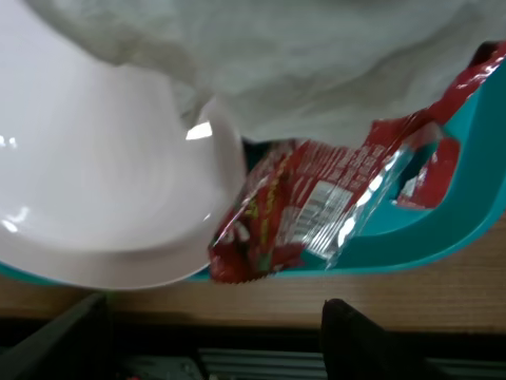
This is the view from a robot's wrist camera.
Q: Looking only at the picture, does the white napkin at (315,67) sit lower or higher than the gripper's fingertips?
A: Higher
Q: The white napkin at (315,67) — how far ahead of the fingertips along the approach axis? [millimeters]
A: Approx. 19 mm
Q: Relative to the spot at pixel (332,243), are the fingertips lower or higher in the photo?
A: Lower
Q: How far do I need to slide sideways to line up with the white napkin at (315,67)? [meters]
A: 0.025 m to the right
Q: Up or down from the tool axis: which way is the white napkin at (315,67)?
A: Up
